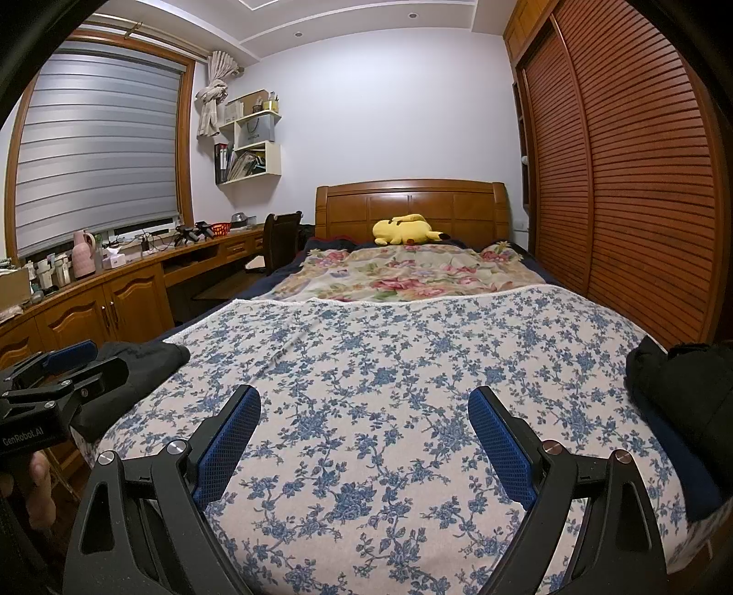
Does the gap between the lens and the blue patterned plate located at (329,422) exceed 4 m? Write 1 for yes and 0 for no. no blue patterned plate in this image
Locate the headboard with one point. (412,206)
